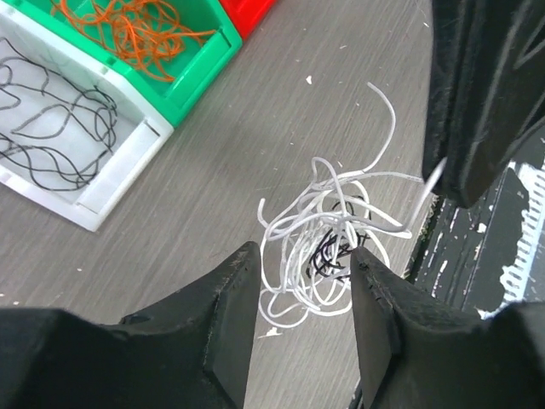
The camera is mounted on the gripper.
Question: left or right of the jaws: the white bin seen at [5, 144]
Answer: left

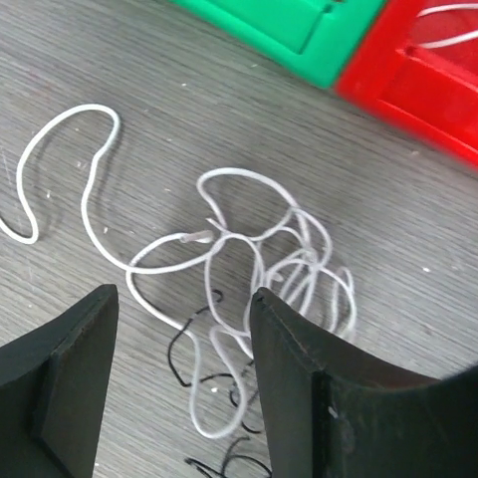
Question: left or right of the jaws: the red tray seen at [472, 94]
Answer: right

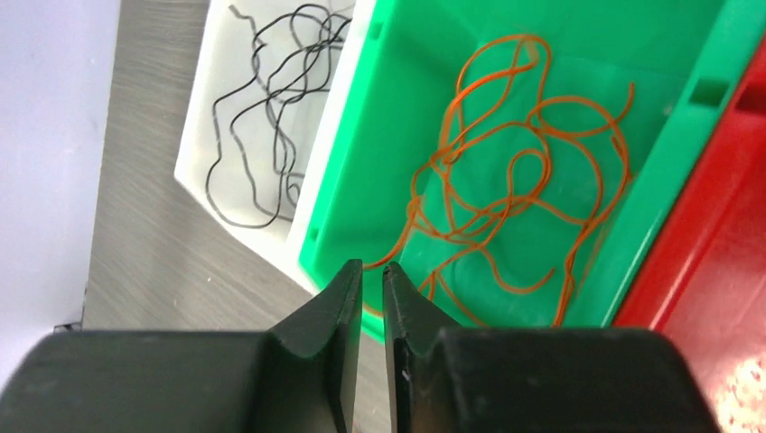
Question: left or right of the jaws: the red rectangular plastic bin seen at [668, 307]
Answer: right

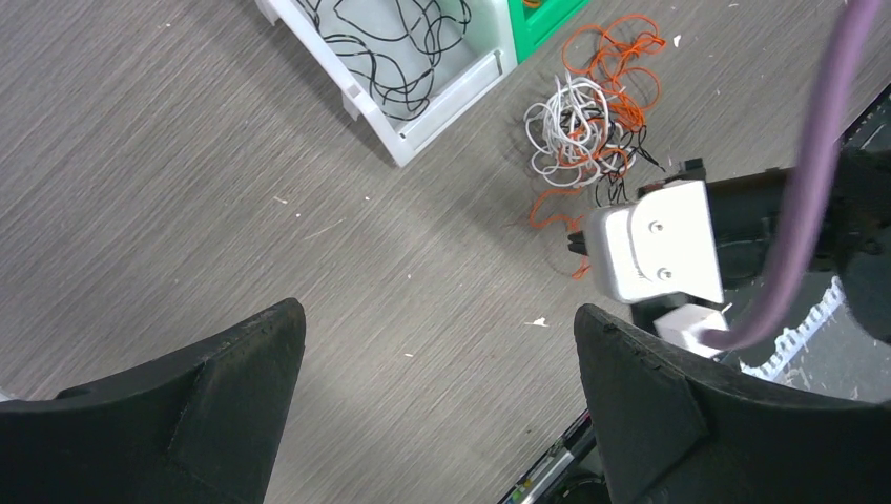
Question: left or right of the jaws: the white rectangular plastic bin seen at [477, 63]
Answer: right

